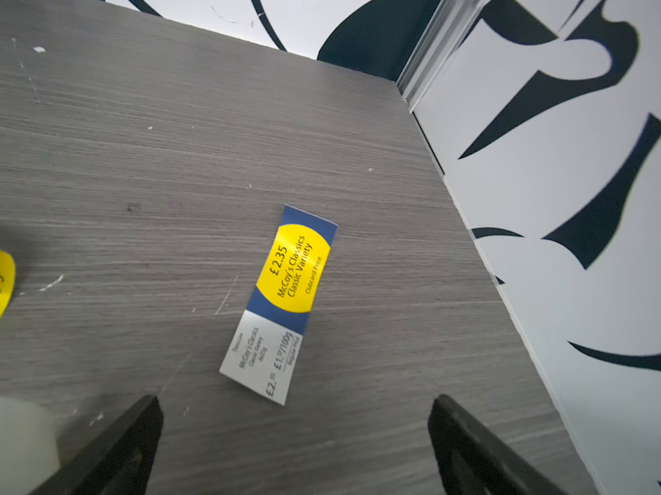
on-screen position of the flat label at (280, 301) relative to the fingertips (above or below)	above
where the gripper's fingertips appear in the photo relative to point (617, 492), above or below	above
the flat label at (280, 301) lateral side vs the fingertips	left
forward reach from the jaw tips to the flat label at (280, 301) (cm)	8.3
